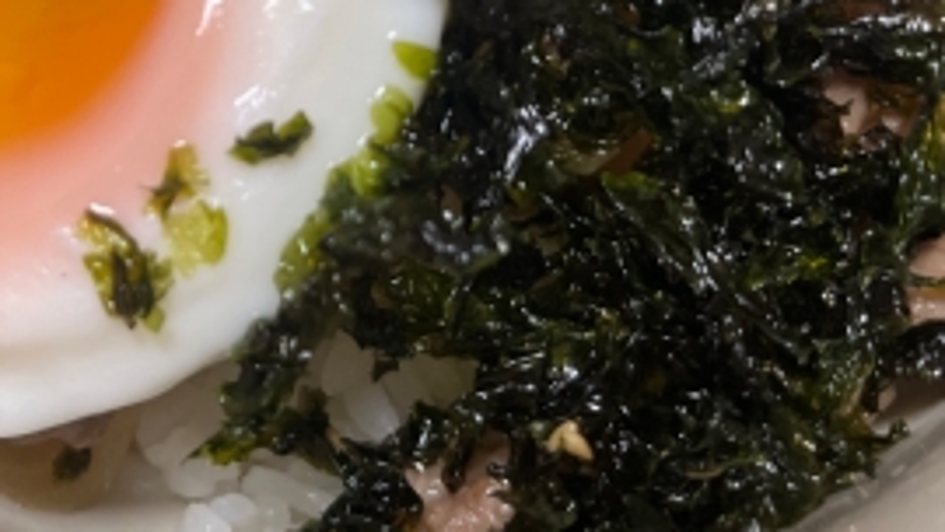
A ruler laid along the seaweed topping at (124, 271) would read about 1.2 cm.
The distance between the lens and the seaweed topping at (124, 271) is 16.4 cm.
